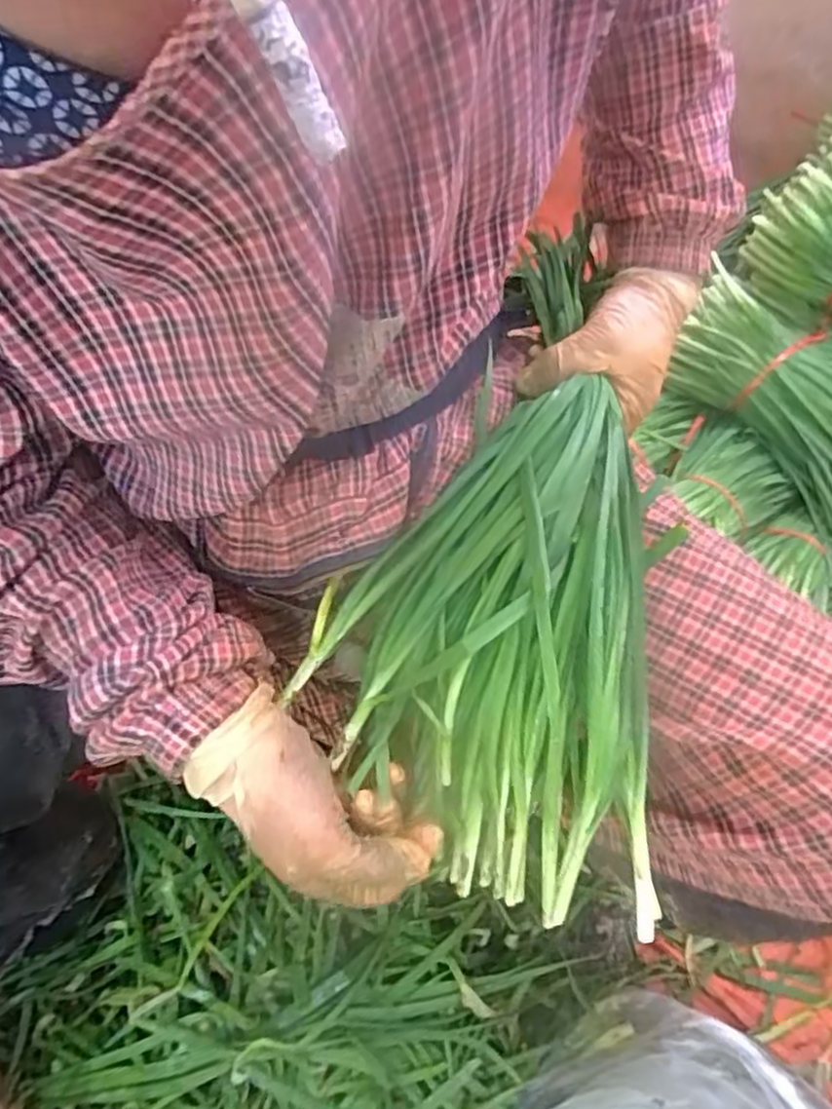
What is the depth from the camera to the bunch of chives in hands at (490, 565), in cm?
42.7
